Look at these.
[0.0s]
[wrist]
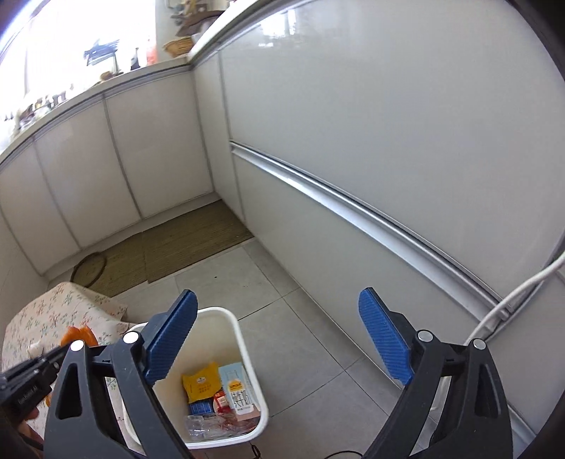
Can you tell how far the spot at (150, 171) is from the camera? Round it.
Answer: About 84 cm.
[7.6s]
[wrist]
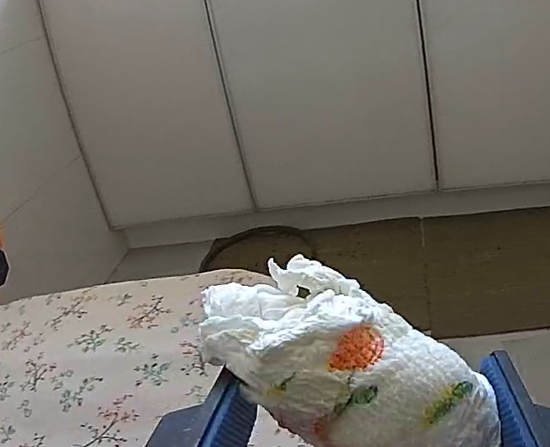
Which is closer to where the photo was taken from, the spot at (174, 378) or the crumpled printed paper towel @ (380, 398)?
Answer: The crumpled printed paper towel @ (380, 398).
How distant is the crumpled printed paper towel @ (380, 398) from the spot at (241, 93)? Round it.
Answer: About 100 cm.
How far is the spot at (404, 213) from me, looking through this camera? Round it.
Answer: About 113 cm.
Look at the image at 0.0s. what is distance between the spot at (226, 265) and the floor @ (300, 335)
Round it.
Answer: About 38 cm.
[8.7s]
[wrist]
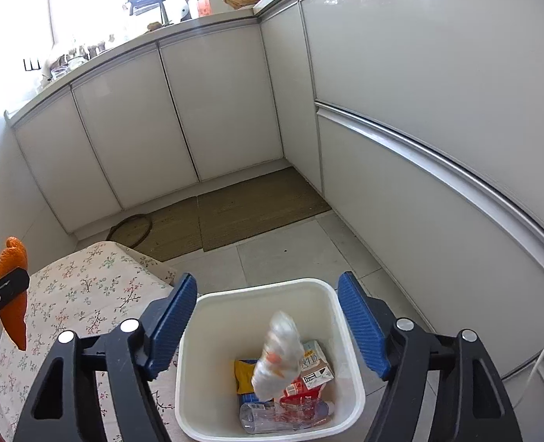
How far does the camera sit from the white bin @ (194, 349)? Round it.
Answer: About 31 cm.
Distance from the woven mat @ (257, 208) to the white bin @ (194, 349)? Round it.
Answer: About 70 cm.
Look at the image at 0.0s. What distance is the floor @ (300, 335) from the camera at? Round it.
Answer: About 55 cm.
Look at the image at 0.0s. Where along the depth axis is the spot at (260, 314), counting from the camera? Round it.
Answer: About 61 cm.
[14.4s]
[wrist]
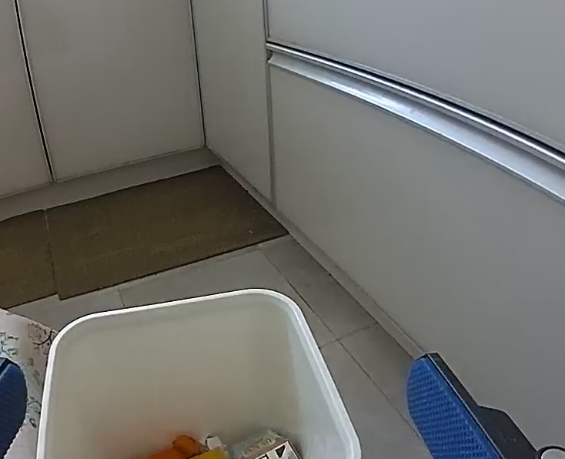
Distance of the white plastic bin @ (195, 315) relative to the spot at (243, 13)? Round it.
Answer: About 60 cm.
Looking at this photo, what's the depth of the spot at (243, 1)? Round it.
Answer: About 79 cm.
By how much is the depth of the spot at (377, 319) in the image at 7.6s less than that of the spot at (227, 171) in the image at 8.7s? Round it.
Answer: 96 cm.
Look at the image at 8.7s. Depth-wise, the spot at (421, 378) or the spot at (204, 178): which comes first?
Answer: The spot at (421, 378).
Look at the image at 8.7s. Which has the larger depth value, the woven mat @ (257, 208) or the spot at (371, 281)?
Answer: The woven mat @ (257, 208).
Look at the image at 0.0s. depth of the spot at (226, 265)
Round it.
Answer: About 78 cm.
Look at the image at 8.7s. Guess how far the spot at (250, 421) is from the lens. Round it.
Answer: About 27 cm.
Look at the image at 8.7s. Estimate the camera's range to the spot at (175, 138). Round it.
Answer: About 89 cm.
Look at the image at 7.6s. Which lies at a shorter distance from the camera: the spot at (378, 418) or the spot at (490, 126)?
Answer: The spot at (378, 418).
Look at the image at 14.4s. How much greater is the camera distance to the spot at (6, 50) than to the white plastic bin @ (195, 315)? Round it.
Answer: About 43 cm.
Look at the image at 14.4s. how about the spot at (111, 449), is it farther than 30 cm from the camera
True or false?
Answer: True.
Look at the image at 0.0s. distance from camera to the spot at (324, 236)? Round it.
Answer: About 38 cm.
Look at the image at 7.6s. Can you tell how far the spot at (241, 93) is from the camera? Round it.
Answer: About 104 cm.
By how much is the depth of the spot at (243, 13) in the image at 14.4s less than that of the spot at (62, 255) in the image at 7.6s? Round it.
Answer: 29 cm.
